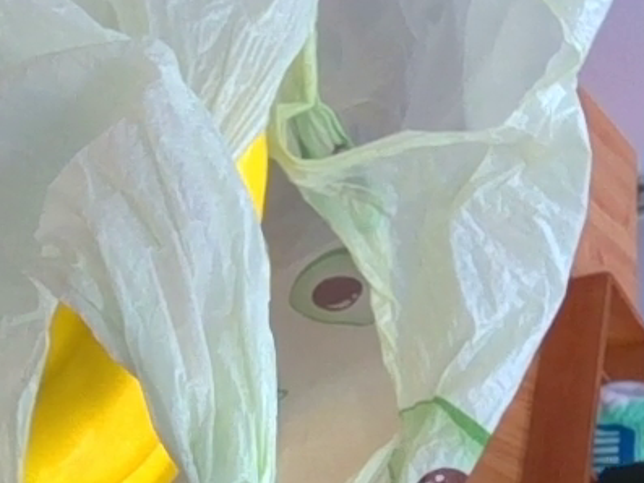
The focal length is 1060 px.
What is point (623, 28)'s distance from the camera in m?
0.919

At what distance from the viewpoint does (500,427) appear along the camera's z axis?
75.3 centimetres

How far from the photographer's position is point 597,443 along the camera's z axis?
0.761 meters

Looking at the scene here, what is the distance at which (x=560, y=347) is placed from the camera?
2.676 ft

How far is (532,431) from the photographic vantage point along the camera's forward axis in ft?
2.559

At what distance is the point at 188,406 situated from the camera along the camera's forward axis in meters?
0.114
